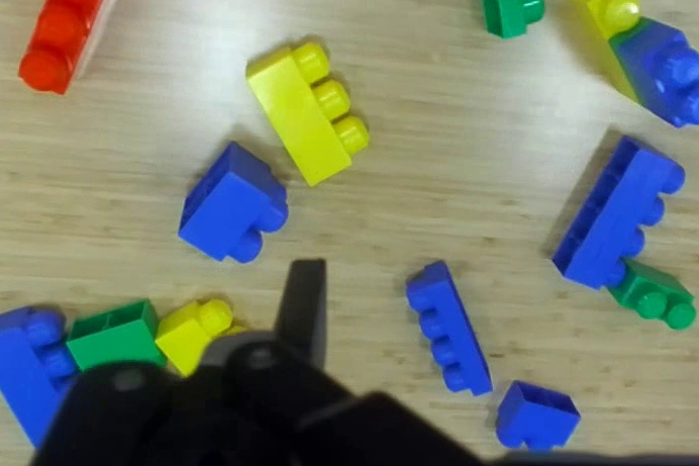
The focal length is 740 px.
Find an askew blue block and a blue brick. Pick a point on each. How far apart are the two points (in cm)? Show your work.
Askew blue block: at (603, 237), depth ~ 62.5 cm
Blue brick: at (540, 416), depth ~ 70.1 cm
Gap in the image plane ~ 17.8 cm
Depth gap = 70.1 - 62.5 = 7.6 cm
Distance = sqrt(gap in the image plane**2 + depth gap**2) = sqrt(17.8**2 + 7.6**2) = 19.4 cm
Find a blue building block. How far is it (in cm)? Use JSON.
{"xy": [432, 292], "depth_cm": 62.5}
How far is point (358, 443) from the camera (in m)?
0.089
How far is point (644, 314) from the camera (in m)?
0.639
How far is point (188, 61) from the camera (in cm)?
54.4
